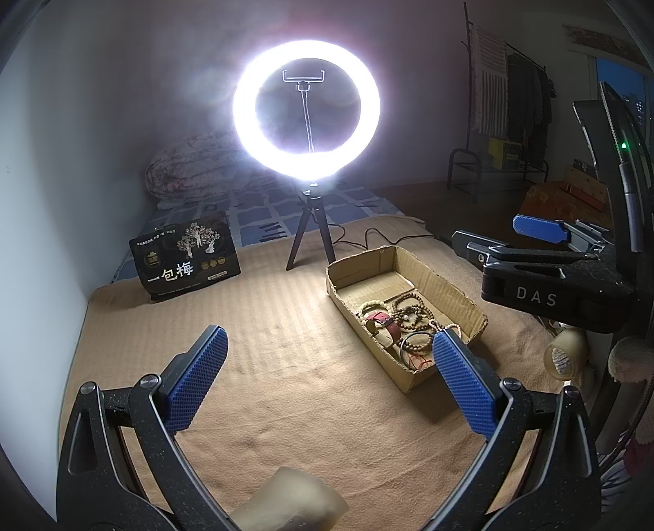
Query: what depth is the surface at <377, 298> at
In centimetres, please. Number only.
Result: 46.0
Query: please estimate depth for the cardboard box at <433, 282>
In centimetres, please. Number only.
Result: 43.4
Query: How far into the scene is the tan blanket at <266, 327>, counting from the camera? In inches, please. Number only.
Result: 16.8
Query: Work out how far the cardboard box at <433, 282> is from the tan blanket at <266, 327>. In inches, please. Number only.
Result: 12.4
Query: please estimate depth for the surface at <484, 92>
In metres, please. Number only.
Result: 1.340
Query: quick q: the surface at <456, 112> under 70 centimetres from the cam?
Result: No.
